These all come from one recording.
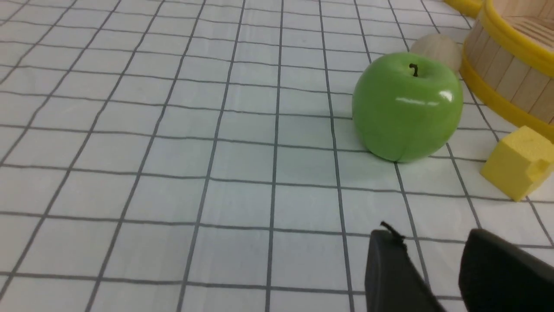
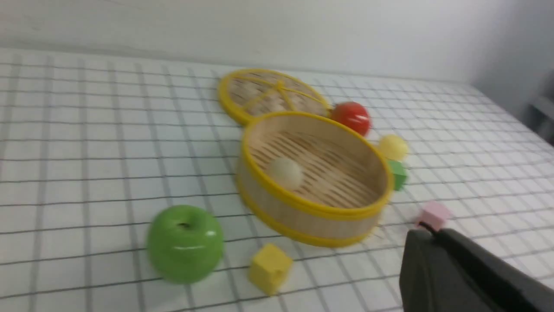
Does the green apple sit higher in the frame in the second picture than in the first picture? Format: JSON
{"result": "no"}
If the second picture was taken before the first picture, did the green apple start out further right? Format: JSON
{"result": "no"}
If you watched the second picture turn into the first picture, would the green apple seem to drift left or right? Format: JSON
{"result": "right"}
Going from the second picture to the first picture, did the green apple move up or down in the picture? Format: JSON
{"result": "up"}
